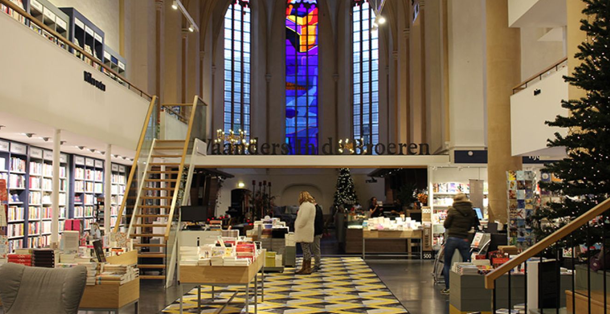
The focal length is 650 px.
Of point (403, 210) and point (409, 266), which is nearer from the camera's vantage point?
point (409, 266)

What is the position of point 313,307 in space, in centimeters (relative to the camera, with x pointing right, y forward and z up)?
(12, 867, -202)

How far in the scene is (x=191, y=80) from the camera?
26.8 m

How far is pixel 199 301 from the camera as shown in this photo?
7969 millimetres

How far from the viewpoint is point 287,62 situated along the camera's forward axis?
32.9 m

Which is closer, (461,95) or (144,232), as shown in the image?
(144,232)

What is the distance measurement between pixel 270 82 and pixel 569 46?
25060 millimetres

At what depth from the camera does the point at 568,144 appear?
5262 millimetres

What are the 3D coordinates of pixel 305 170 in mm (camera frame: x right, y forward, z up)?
(44, 31794, -674)

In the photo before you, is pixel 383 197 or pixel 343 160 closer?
pixel 343 160

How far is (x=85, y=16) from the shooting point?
13.5 meters

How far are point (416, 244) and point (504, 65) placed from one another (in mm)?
5004

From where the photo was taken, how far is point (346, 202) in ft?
91.2

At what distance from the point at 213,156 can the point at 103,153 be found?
5.48m

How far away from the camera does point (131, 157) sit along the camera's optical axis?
1465cm

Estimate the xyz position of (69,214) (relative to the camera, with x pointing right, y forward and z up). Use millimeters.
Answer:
(-4789, 13099, -1176)

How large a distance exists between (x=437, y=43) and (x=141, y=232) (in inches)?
489

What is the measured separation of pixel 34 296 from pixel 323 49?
2869 centimetres

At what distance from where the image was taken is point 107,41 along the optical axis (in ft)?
51.7

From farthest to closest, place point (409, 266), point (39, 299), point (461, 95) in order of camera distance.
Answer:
point (461, 95)
point (409, 266)
point (39, 299)

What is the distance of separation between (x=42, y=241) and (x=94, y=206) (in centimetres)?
301

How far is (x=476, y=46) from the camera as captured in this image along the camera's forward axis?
59.6ft

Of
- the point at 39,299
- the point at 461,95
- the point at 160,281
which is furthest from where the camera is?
the point at 461,95
